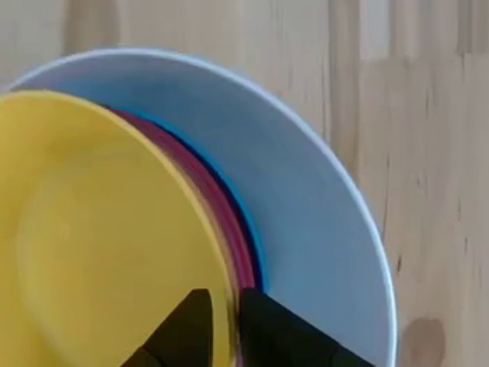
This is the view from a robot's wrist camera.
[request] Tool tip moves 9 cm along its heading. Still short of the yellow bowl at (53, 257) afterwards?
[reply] No
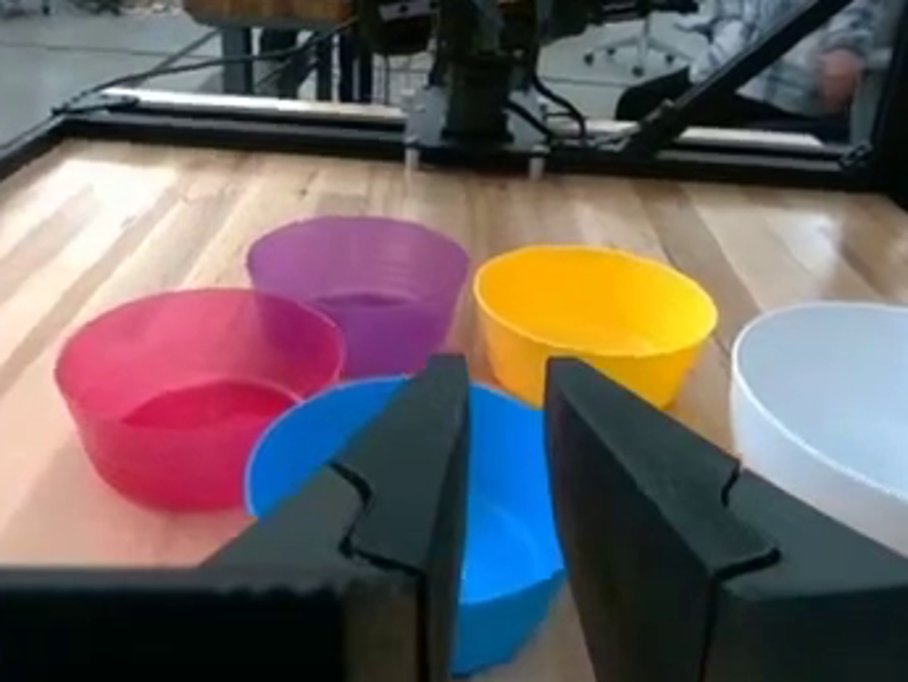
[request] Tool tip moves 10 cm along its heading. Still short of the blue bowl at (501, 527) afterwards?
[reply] Yes
